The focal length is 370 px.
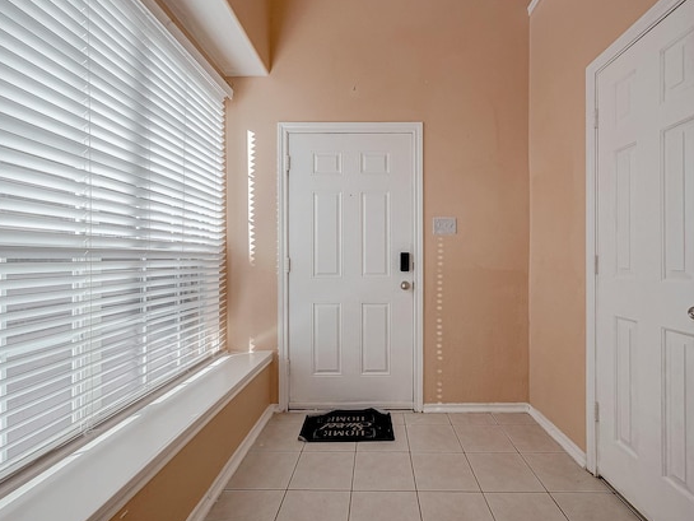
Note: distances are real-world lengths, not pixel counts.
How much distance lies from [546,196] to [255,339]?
7.43 feet

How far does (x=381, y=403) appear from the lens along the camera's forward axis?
2.72m

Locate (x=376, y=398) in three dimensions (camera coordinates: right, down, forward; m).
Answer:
(0.22, 1.02, 2.72)

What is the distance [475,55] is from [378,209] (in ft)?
4.37

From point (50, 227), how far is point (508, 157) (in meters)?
2.62

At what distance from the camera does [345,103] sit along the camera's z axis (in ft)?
8.84

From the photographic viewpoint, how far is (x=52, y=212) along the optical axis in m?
1.23

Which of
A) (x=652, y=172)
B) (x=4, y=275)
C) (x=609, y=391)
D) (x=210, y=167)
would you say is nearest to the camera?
(x=4, y=275)

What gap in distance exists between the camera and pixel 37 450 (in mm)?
1193

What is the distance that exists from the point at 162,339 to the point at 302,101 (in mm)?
1858

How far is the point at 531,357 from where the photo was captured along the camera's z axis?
8.53 ft

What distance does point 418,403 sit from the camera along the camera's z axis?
106 inches

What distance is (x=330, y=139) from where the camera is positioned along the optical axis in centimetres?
270

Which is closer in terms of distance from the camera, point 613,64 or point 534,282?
point 613,64

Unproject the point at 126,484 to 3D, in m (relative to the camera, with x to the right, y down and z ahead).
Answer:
(-0.65, 0.67, 1.14)

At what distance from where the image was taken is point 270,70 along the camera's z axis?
8.95 ft

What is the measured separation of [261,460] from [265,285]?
1135mm

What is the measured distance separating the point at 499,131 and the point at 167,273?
2.36 metres

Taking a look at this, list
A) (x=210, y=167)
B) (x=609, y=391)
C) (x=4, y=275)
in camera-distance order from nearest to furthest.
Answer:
1. (x=4, y=275)
2. (x=609, y=391)
3. (x=210, y=167)

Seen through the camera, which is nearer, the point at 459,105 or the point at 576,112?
the point at 576,112

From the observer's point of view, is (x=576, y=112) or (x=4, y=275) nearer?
(x=4, y=275)

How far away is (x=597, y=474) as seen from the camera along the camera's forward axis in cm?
184

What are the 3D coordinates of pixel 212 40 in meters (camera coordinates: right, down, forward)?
(-0.82, -1.36, 2.32)
